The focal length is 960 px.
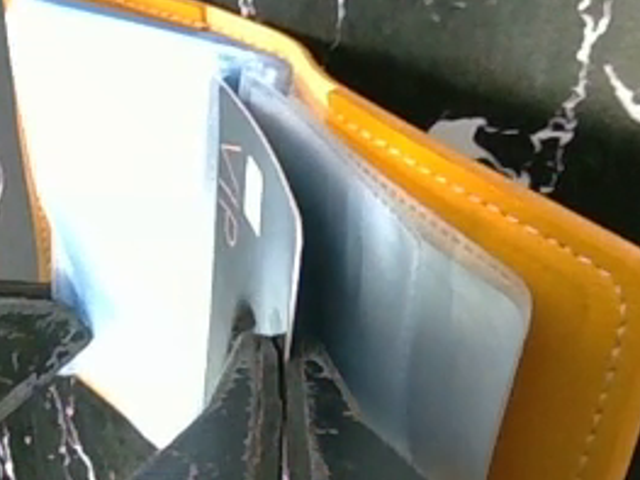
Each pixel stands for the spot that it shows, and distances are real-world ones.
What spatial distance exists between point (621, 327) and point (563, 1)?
0.041 metres

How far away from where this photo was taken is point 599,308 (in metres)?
0.108

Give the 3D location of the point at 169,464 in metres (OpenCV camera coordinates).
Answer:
(-0.015, 0.022, 0.094)

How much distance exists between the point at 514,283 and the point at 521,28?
3.5cm

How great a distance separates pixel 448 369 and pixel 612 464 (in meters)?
0.022

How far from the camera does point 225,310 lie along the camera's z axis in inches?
6.78

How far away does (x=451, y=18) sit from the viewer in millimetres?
132

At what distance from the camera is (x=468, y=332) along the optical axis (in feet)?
0.381

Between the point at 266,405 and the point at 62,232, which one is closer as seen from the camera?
the point at 266,405

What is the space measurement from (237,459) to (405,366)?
38 millimetres

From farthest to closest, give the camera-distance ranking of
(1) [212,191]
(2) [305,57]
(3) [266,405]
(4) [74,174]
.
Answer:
(4) [74,174]
(1) [212,191]
(2) [305,57]
(3) [266,405]

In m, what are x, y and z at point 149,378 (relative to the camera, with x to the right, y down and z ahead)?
(-0.037, 0.030, 0.205)

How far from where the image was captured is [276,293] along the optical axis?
0.145 m

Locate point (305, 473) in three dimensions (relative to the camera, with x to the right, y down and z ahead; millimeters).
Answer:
(-1, 22, 91)

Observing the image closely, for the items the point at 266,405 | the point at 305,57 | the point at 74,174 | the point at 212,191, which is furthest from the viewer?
the point at 74,174

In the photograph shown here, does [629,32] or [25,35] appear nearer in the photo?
[629,32]

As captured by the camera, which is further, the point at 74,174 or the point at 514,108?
the point at 74,174

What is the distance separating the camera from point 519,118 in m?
0.128

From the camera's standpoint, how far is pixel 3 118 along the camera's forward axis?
234 mm

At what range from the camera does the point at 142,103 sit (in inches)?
6.87

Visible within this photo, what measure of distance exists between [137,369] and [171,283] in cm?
3.0

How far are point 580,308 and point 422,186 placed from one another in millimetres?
26

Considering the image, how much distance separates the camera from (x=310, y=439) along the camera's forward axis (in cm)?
10.1
